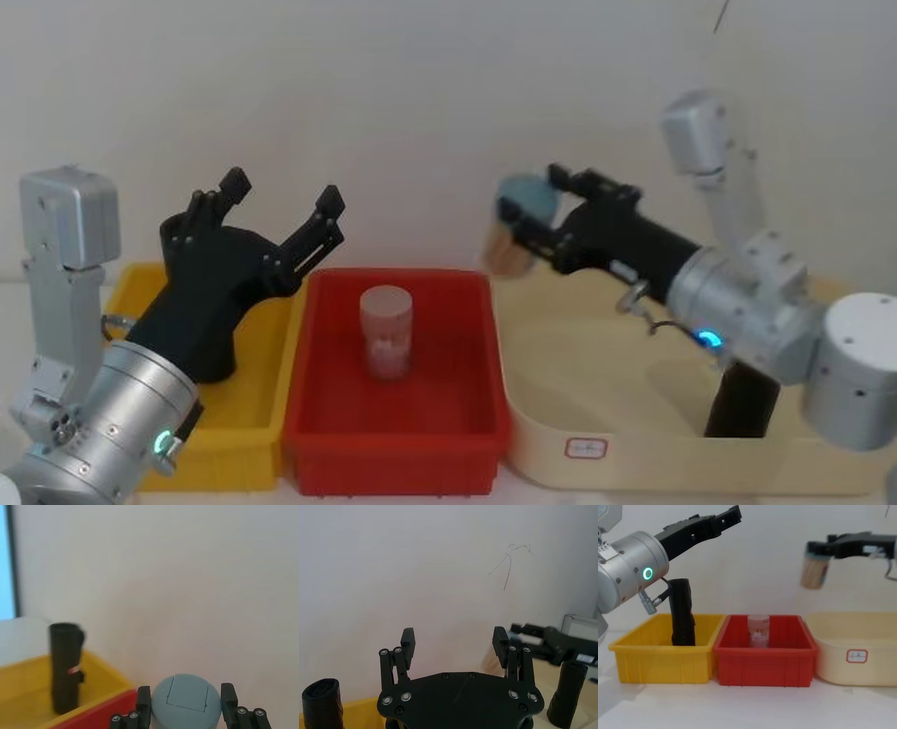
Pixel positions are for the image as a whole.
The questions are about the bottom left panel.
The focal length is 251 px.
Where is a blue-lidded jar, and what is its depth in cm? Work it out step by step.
Pixel: (185, 708)
Endpoints: (152, 710), (221, 708)
Size in the image = √((221 − 152)² + (710 − 708)²) = 69 px
Real size ≈ 4.4 cm
Distance from the camera = focal length × real size ÷ size in the image = 251 × 4.4 ÷ 69 = 16.0 cm
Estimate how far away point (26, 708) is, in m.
0.440
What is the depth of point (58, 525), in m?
0.595
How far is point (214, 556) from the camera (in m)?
0.327
